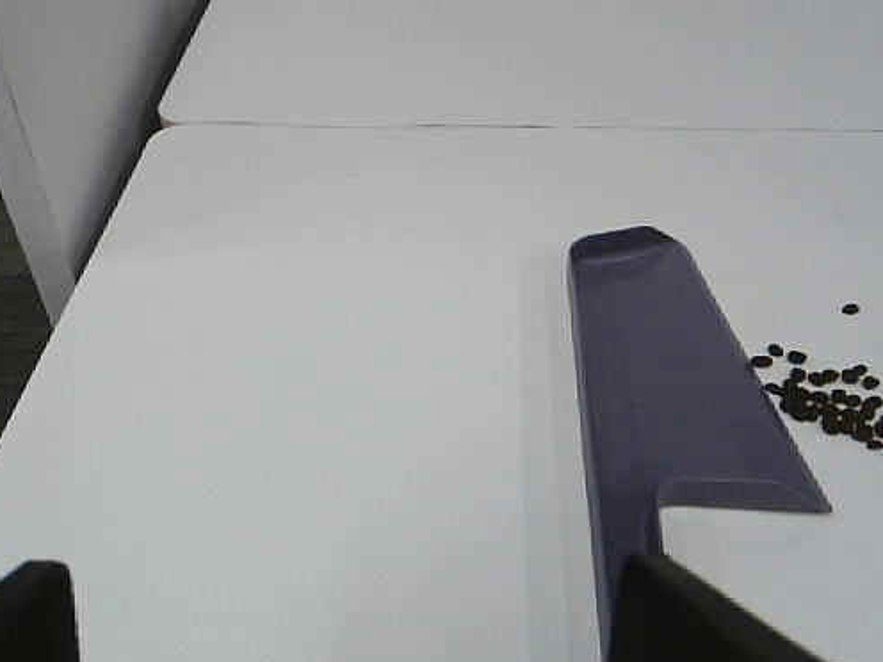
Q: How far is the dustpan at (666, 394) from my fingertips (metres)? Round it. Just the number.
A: 0.41
